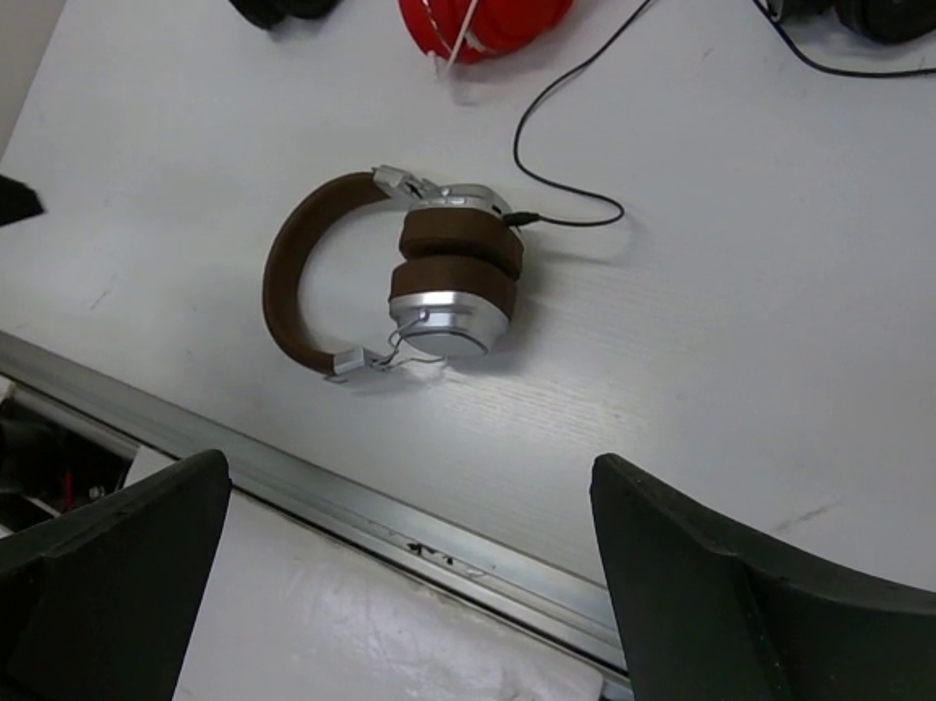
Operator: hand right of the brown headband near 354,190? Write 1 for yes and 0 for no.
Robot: 1
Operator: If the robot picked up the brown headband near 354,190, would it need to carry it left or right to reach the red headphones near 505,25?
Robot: right
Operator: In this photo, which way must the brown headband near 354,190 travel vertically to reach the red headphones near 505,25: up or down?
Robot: up
